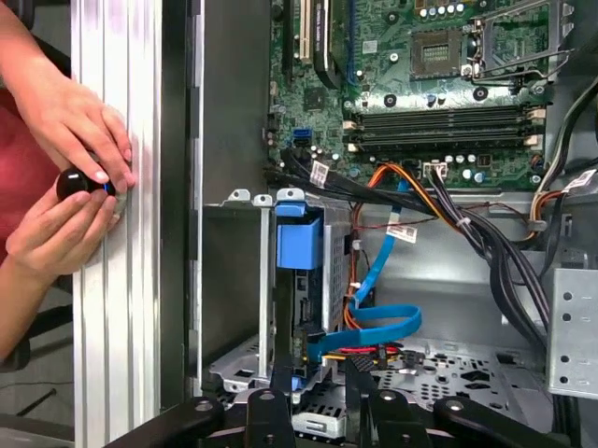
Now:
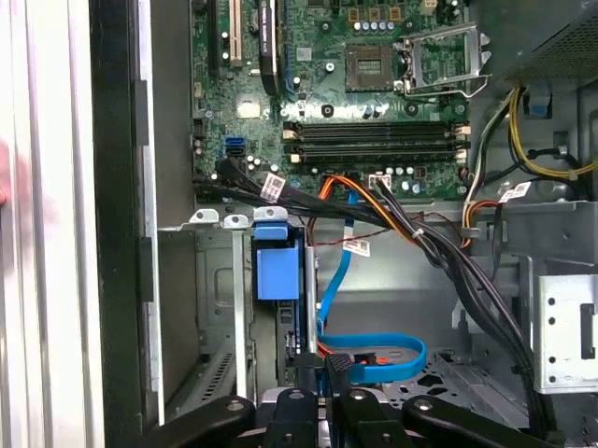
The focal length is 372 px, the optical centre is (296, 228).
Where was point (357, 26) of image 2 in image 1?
[423, 13]
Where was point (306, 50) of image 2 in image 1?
[372, 43]
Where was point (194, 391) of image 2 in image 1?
[244, 344]
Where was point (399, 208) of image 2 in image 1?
[446, 196]
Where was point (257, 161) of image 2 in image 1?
[319, 151]
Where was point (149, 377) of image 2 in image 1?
[192, 318]
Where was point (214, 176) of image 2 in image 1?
[282, 164]
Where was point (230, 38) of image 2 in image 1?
[300, 39]
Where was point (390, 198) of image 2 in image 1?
[438, 186]
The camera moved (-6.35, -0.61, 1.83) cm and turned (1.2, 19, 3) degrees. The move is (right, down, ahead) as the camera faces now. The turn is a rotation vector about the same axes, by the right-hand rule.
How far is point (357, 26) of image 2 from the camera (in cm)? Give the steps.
In image 1: (423, 13)
Lens distortion: small
Without the rotation = (423, 13) rotated by (-1.2, -19, -3) degrees = (284, 31)
Shift in x = 284 - 357 = -73 px
Pixels from centre = 284 - 296 = -12 px
Depth = (focal length * move right - pixels from centre * move ahead) / shift = (372 * (-6.35) - (-12) * 1.83) / (-73) = (-2362.2 - (-21.96)) / (-73) = -2340.24 / (-73) = 32.1 cm
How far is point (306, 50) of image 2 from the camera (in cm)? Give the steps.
In image 1: (372, 43)
Lens distortion: small
Without the rotation = (372, 43) rotated by (-1.2, -19, -3) degrees = (238, 54)
Shift in x = 238 - 306 = -68 px
Pixels from centre = 238 - 296 = -58 px
Depth = (focal length * move right - pixels from centre * move ahead) / shift = (372 * (-6.35) - (-58) * 1.83) / (-68) = (-2362.2 - (-106.14)) / (-68) = -2256.06 / (-68) = 33.2 cm
